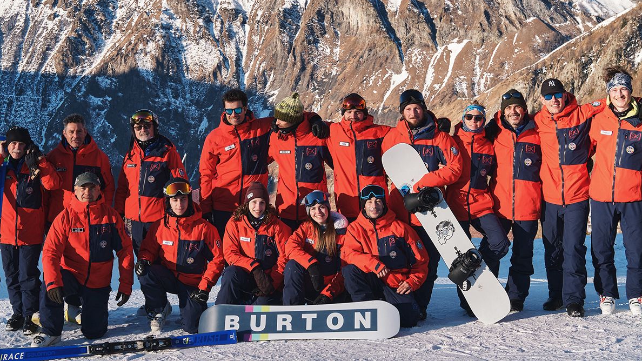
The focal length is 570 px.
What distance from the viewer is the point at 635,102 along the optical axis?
5.25 meters

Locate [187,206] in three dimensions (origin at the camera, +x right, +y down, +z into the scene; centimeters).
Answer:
(-127, 24, 537)

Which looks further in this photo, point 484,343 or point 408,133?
point 408,133

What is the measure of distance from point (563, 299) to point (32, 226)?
5287mm

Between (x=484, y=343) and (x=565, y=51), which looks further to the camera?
(x=565, y=51)

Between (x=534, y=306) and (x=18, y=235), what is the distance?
5.32 meters

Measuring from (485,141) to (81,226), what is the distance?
3931 millimetres

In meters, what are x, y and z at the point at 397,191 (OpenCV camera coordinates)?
(0.77, 0.11, 5.67)

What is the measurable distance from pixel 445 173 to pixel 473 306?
127 cm

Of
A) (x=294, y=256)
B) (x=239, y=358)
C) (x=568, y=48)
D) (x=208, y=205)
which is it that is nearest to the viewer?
(x=239, y=358)

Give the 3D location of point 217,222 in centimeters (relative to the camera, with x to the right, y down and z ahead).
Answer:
(-111, 46, 610)

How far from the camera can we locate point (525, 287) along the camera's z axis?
5605 millimetres

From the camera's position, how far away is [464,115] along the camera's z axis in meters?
5.53

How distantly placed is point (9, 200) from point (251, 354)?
3074 millimetres

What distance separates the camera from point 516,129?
5576 mm

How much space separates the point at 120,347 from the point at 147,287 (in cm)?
86

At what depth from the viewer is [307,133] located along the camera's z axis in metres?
5.95

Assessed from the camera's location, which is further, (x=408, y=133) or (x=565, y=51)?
(x=565, y=51)

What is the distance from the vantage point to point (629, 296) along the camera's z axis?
17.7 ft

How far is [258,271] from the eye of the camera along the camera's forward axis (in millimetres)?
5135

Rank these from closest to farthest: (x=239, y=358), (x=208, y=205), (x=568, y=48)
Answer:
(x=239, y=358), (x=208, y=205), (x=568, y=48)

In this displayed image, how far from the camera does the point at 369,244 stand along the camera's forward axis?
523 cm

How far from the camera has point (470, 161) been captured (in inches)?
219
